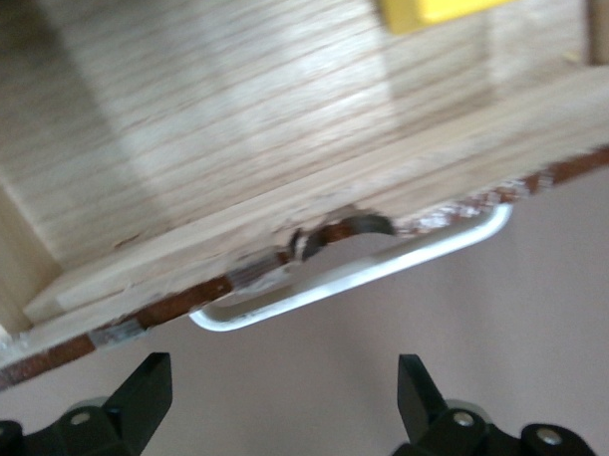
For this image, is the camera closer to the handle at (365, 270) or not, when compared with the block at (435, 3)? -> No.
When you look at this photo, can you tell me which of the two, the spot at (509, 374) or the drawer floor at (236, 115), is positioned farther away from the camera that took it? -> The spot at (509, 374).
How far into the scene is the spot at (93, 133), counting from the camera? Write numbers in words. -> One hundred eighty-seven millimetres.
Depth to the spot at (584, 85), please. Write numbers in words. -> One hundred sixty-five millimetres.
So how far away from us is the spot at (174, 138) in this picture? Write numbers in words. -> One hundred ninety millimetres.
Need depth of the spot at (159, 99) from the camera. Write numbers in words. -> One hundred eighty-four millimetres.
Please tell me the depth of the spot at (16, 135) as seen from the camera. Write numbers in words. -> One hundred eighty-six millimetres.
